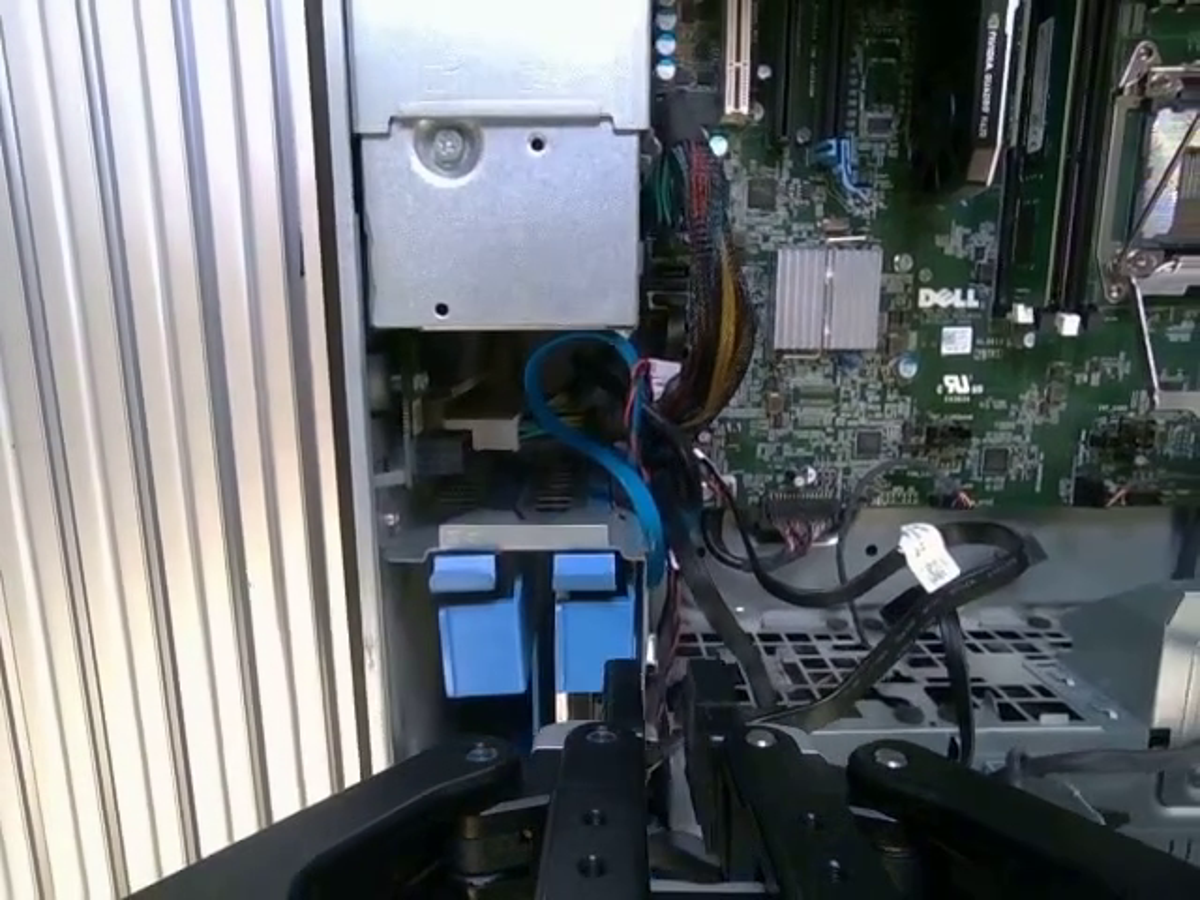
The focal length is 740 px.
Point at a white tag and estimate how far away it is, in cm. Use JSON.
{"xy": [923, 544], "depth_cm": 22.4}
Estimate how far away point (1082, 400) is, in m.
0.323
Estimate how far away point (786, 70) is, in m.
0.289
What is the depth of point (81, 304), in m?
0.335
